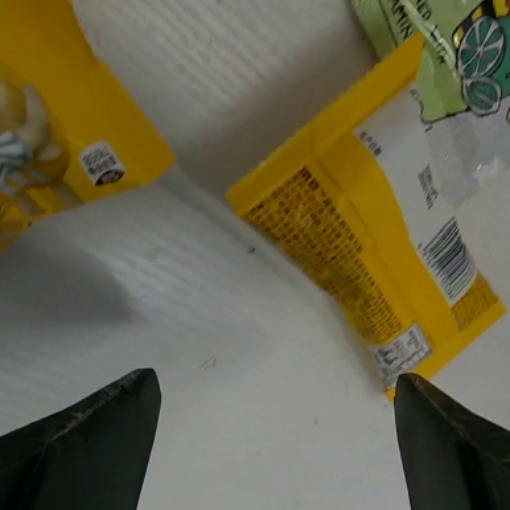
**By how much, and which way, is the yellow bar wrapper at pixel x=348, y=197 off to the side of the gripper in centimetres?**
About 2.1 centimeters right.

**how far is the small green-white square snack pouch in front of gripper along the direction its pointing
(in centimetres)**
Roughly 8.2 centimeters.

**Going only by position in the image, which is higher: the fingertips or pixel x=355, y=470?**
The fingertips are higher in the image.

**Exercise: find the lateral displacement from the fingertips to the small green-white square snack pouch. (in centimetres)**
Just about 7.1 centimeters right.

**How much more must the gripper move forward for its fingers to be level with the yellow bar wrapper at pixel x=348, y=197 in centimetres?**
Still 3.7 centimeters.

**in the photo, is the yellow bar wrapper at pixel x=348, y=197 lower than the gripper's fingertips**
No.

